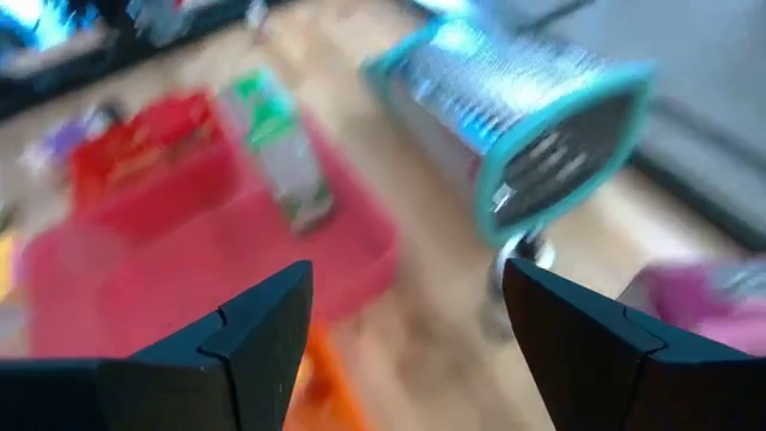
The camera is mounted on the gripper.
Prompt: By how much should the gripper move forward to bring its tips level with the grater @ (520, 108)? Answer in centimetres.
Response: Looks like 16.6cm.

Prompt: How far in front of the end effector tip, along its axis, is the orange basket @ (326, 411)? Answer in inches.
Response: 4.2in.

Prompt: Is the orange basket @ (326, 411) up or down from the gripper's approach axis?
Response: To aim directly at the orange basket @ (326, 411), the end effector must shift, in its own frame, down.

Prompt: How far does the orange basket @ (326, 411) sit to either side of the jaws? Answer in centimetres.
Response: For the orange basket @ (326, 411): 4.8cm to the left.

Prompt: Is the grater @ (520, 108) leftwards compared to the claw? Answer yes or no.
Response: No

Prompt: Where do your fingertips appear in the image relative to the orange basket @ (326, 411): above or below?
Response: In the image, the fingertips are above the orange basket @ (326, 411).

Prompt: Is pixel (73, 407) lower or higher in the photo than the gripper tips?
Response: Pixel (73, 407) is lower in the photo.

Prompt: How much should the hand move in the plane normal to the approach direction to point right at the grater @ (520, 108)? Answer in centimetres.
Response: The alignment correction needed for the grater @ (520, 108) in the end effector's frame is 8.0cm to the right and 3.0cm up.

